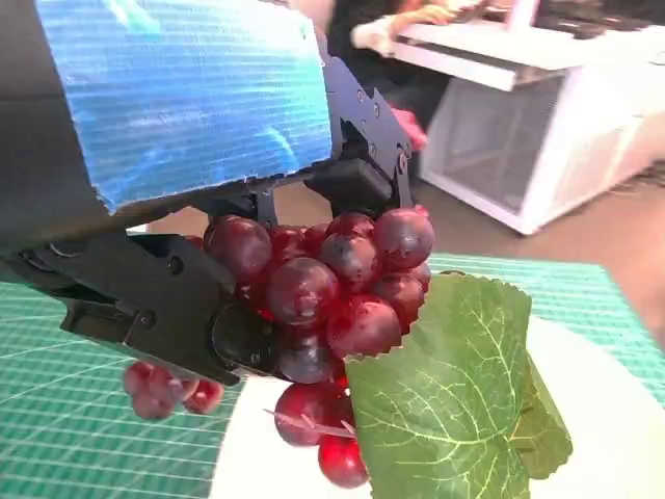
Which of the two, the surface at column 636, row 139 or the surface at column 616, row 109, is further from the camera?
surface at column 636, row 139
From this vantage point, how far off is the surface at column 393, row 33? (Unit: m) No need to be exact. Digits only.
1.4
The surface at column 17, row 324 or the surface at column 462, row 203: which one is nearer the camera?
surface at column 17, row 324
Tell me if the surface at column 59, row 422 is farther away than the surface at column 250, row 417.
yes
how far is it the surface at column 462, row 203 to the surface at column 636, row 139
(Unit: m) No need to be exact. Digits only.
0.8
